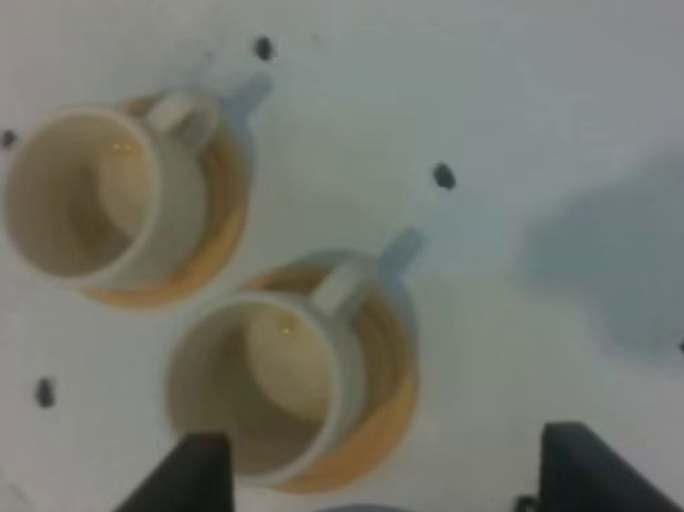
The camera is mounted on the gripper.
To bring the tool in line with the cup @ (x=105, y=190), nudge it left.
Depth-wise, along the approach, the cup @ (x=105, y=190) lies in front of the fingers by 173 mm.
